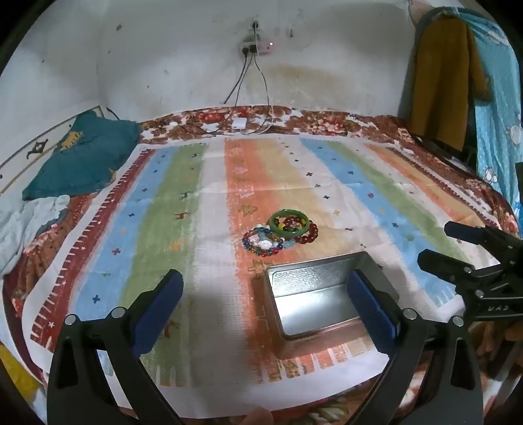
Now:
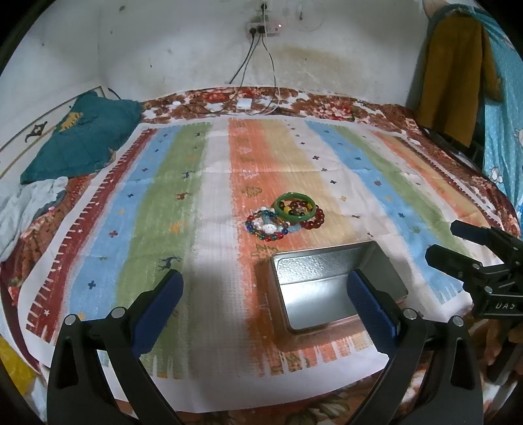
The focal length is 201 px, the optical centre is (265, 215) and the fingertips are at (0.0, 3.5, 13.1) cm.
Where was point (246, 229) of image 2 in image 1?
[243, 245]
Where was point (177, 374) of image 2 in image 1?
[180, 382]
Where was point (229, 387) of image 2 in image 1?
[230, 394]
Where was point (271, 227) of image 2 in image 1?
[266, 243]
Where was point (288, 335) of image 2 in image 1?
[283, 342]
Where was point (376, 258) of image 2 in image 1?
[369, 267]
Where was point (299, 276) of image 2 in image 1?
[294, 288]
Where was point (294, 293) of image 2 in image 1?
[288, 305]
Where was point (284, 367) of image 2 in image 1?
[282, 374]
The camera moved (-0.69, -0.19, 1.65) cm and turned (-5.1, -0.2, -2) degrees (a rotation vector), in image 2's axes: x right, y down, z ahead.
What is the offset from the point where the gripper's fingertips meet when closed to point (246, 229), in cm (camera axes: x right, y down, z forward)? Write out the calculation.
In image 1: (243, 245)
Lens distortion: small
Corrected for the turn = (243, 245) rotated by (5.1, 0.2, 2) degrees = (243, 226)
Parallax in x = 243 - 246 = -3 px, too small to triangulate
Estimated depth ≈ 32.8 cm
Right of the camera ≈ -3.0 cm
Down from the camera ≈ 2.1 cm
From the fingertips = (right, down, depth) - fingertips = (-3.0, 2.1, 32.8) - (0.0, 3.5, 13.1) = (-3.0, -1.4, 19.7) cm
Would closing now pinch that exact spot? no
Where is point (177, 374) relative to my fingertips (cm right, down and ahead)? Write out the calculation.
In image 1: (180, 382)
Lens distortion: too large to triangulate
Estimated depth ≈ 15.1 cm
Right of the camera ≈ -9.4 cm
Down from the camera ≈ 17.0 cm
From the fingertips = (right, down, depth) - fingertips = (-9.4, 17.0, 15.1) - (0.0, 3.5, 13.1) = (-9.4, 13.5, 2.0) cm
Would closing now pinch that exact spot? no
